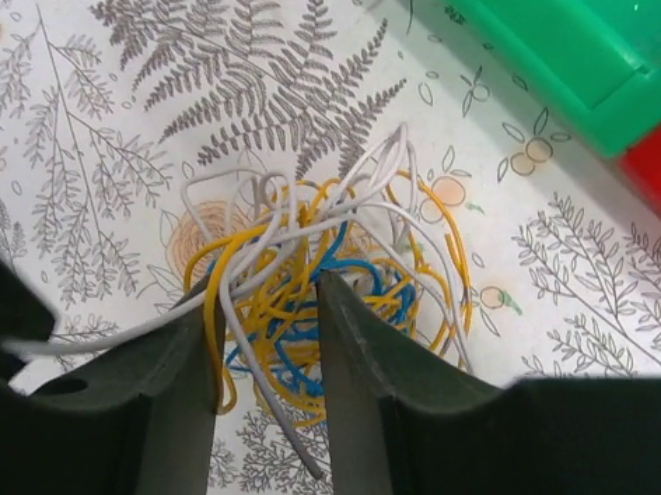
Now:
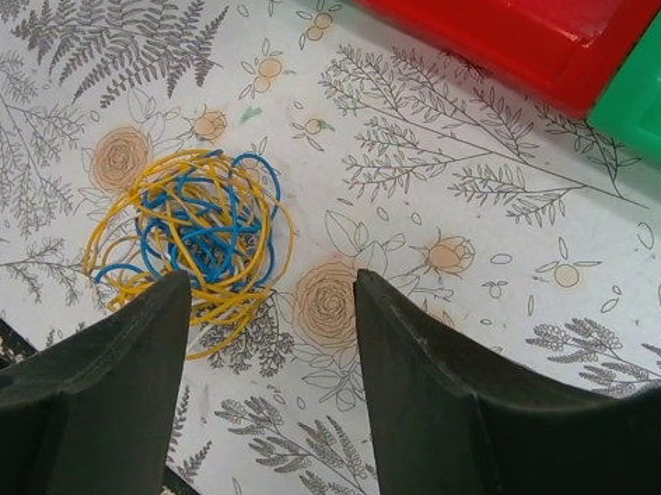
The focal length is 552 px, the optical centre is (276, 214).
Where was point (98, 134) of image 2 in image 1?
[188, 200]
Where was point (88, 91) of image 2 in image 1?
[185, 133]
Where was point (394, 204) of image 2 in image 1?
hidden
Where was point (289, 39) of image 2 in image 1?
[483, 160]
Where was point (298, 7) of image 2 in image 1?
[507, 117]
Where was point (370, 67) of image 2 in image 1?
[592, 242]
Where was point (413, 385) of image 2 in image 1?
on the gripper
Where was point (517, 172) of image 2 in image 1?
out of view
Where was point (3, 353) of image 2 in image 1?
hidden
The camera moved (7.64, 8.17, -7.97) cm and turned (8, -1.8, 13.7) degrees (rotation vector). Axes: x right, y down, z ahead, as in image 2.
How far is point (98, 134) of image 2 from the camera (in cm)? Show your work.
Match in image 1: (188, 200)
Lens distortion: small
Without the rotation = (188, 200) rotated by (-8, 1.8, -13.7) degrees = (213, 296)
Disparity in y = 296 − 134 = 162 px
Pixels from centre = 296 − 214 = 82 px
Depth = (focal length × move down − pixels from centre × move ahead) ÷ disparity = (552 × 8.17 − 82 × (-7.97)) ÷ 162 = (4509.84 − (-653.54)) ÷ 162 = 5163.38 ÷ 162 = 31.9 cm
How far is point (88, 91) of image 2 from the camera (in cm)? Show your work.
Match in image 1: (185, 133)
Lens distortion: small
Without the rotation = (185, 133) rotated by (-8, 1.8, -13.7) degrees = (196, 232)
Disparity in y = 232 − 91 = 141 px
Pixels from centre = 232 − 214 = 18 px
Depth = (focal length × move down − pixels from centre × move ahead) ÷ disparity = (552 × 8.17 − 18 × (-7.97)) ÷ 141 = (4509.84 − (-143.46)) ÷ 141 = 4653.3 ÷ 141 = 33.0 cm
